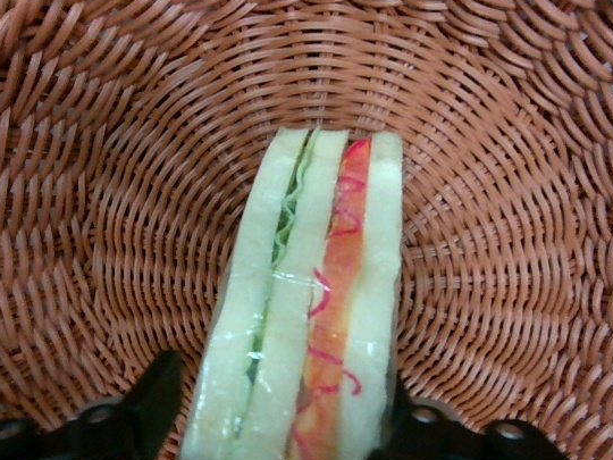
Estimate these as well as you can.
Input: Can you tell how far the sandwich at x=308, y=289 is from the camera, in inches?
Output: Looks like 5.0 in.
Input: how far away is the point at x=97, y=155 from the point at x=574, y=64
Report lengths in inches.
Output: Approximately 7.4 in.
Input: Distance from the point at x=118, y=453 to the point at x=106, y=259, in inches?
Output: Looks like 4.9 in.
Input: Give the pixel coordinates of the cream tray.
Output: This photo doesn't show any cream tray.
